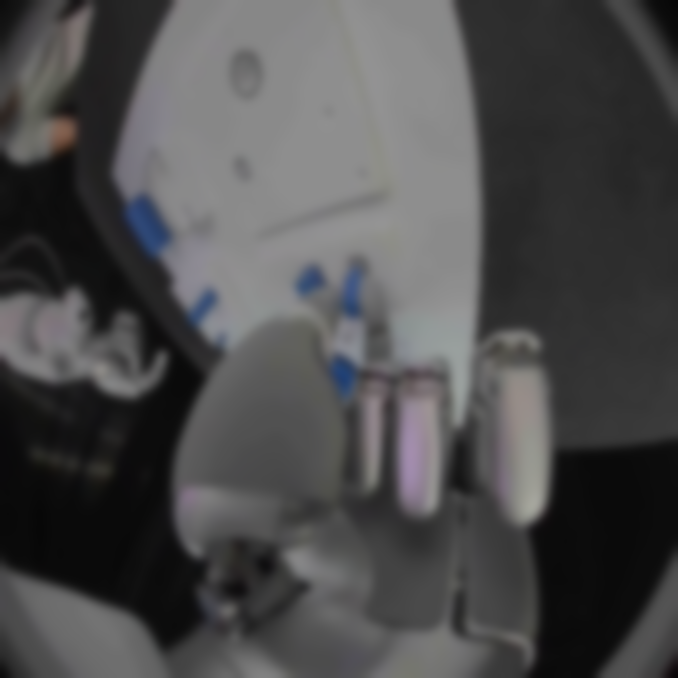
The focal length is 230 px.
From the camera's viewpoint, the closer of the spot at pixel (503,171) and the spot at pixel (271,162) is the spot at pixel (503,171).
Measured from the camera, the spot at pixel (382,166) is 10.1 cm away.
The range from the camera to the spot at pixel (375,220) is 12.6 cm.
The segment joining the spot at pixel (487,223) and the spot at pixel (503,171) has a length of 2.7 cm.
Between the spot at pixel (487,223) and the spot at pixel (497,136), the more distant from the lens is the spot at pixel (487,223).
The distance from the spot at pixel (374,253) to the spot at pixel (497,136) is 8.9 cm.
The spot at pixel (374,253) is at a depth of 13.4 cm.
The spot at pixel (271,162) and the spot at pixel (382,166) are 6.7 cm apart.
